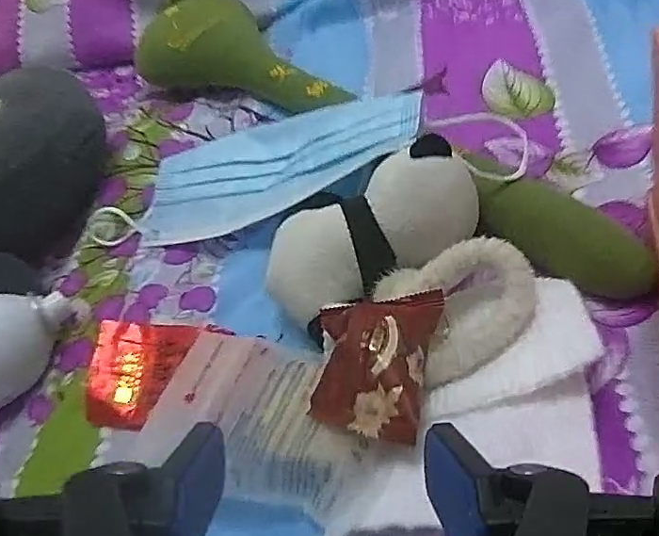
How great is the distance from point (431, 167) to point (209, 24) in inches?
11.34

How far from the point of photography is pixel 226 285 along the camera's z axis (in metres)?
0.374

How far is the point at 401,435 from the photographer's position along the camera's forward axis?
251 mm

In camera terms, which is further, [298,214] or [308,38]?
[308,38]

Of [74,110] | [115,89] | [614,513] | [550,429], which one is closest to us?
[614,513]

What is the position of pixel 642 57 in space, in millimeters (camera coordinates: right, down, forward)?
(202, -136, 407)

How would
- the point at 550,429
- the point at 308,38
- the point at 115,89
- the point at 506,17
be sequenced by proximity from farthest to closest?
1. the point at 115,89
2. the point at 308,38
3. the point at 506,17
4. the point at 550,429

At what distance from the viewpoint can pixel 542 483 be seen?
100mm

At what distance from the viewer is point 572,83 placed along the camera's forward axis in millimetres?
408

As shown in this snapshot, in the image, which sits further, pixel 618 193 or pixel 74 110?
pixel 74 110

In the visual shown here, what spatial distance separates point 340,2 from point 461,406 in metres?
0.364

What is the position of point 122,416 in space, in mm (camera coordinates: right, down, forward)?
(-104, 75, 337)

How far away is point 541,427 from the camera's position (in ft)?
0.833

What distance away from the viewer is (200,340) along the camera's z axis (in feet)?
1.079

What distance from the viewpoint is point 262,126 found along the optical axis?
424 millimetres

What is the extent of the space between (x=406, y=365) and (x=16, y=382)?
0.235 meters

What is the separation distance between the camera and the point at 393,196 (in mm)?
309

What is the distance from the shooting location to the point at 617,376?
27.8cm

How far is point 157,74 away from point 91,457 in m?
0.321

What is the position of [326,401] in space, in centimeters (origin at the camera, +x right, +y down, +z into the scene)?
(-0.1, 5.3, 27.3)

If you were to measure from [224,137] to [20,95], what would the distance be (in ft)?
0.457

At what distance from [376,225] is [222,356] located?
91 millimetres
